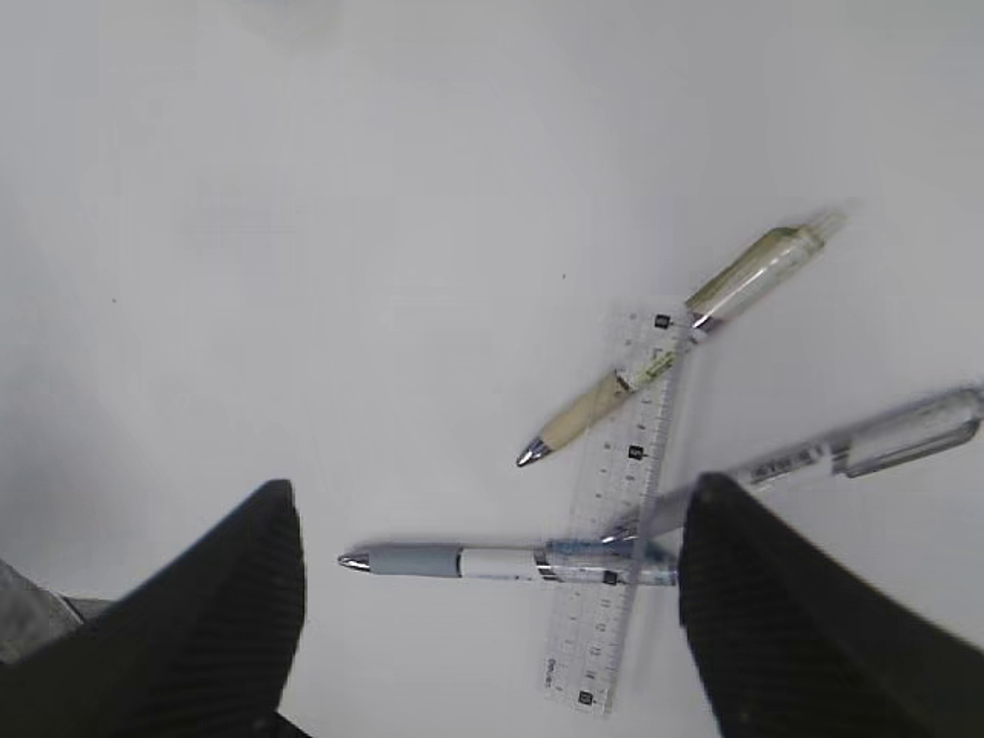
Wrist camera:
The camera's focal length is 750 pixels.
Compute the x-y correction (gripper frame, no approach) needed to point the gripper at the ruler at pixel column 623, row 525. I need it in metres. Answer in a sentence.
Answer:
Aligning the claw with the ruler at pixel column 623, row 525 in the gripper's own frame takes 0.053 metres to the right and 0.106 metres down.
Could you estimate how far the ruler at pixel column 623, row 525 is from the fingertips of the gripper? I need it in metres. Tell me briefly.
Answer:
0.174 metres, roughly.
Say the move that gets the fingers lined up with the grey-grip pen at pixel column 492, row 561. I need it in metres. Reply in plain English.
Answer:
Needs 0.004 metres to the right and 0.135 metres down to point at the grey-grip pen at pixel column 492, row 561.
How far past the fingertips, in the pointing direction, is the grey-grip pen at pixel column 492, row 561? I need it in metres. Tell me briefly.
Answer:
Close to 0.142 metres.
